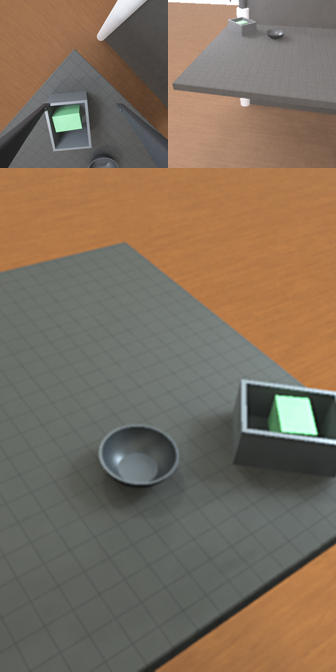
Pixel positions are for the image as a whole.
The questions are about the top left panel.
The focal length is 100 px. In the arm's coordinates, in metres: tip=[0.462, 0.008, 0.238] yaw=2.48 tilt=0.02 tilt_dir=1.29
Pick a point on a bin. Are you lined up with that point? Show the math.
Bin: pixel (72, 136)
Going straight down, the gripper lands at: (82, 80)
Gap right in the image ≈ -0.031 m
Gap up in the image ≈ -0.161 m
Image right, in the arm's axes = (cos(yaw), sin(yaw)) = (cos(2.48), sin(2.48)) = (-0.789, 0.614)
Image up, in the arm's axes = (-sin(yaw), cos(yaw)) = (-0.614, -0.789)
Move = gap right * image right + gap up * image up = -0.031 * (-0.789, 0.614) + (-0.161) * (-0.614, -0.789) = (0.123, 0.108) m
Goal = tip + move = (0.462, 0.008) + (0.123, 0.108) = (0.585, 0.116) m
Length of the move = sqrt(0.123^2 + 0.108^2) = 0.164 m
Lined up (within 0.02 m)? 0.164 >= 0.02, so no
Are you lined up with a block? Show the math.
Block: pixel (67, 118)
Going straight down, the gripper lands at: (82, 80)
Gap right in the image ≈ -0.037 m
Gap up in the image ≈ -0.082 m
Image right, in the arm's axes = (cos(yaw), sin(yaw)) = (cos(2.48), sin(2.48)) = (-0.789, 0.614)
Image up, in the arm's axes = (-sin(yaw), cos(yaw)) = (-0.614, -0.789)
Move = gap right * image right + gap up * image up = -0.037 * (-0.789, 0.614) + (-0.082) * (-0.614, -0.789) = (0.080, 0.042) m
Goal = tip + move = (0.462, 0.008) + (0.080, 0.042) = (0.542, 0.050) m
Length of the move = sqrt(0.080^2 + 0.042^2) = 0.090 m
Lined up (within 0.02 m)? 0.090 >= 0.02, so no
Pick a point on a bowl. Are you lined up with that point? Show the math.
Bowl: pixel (102, 162)
Going straight down, the gripper lands at: (82, 80)
Gap right in the image ≈ 0.070 m
Gap up in the image ≈ -0.285 m
Image right, in the arm's axes = (cos(yaw), sin(yaw)) = (cos(2.48), sin(2.48)) = (-0.789, 0.614)
Image up, in the arm's axes = (-sin(yaw), cos(yaw)) = (-0.614, -0.789)
Move = gap right * image right + gap up * image up = 0.070 * (-0.789, 0.614) + (-0.285) * (-0.614, -0.789) = (0.120, 0.268) m
Goal = tip + move = (0.462, 0.008) + (0.120, 0.268) = (0.582, 0.276) m
Length of the move = sqrt(0.120^2 + 0.268^2) = 0.294 m
Lined up (within 0.02 m)? 0.294 >= 0.02, so no
